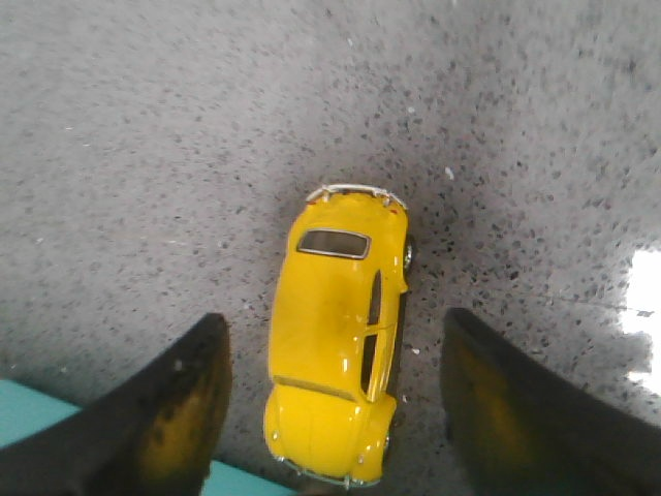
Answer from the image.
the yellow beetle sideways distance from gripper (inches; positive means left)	-0.1
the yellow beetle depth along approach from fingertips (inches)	2.0
